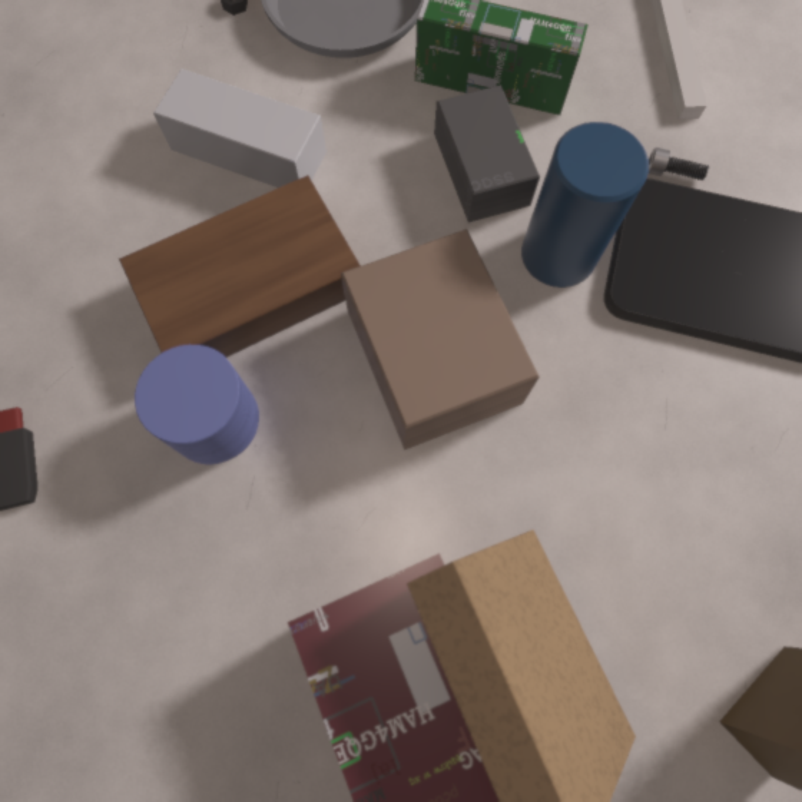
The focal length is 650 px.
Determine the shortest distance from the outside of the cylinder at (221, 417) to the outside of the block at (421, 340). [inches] 2.1 in.
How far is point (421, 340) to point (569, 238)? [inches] 2.9 in.
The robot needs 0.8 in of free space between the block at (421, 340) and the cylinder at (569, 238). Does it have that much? Yes.
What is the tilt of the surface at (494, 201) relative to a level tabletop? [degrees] 90°.
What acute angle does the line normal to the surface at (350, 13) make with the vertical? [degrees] 0°.
